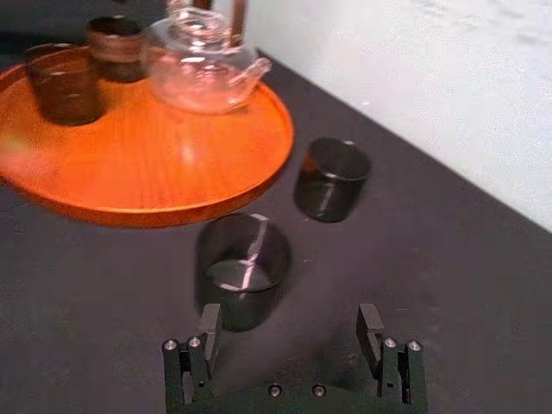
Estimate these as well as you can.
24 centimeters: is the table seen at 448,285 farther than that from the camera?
yes
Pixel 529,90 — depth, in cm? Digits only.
37.9
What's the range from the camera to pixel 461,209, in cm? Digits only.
40.1
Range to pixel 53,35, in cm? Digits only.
49.5
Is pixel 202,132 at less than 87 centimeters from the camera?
yes
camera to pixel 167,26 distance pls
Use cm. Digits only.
38.9
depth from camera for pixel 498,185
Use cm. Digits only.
44.2
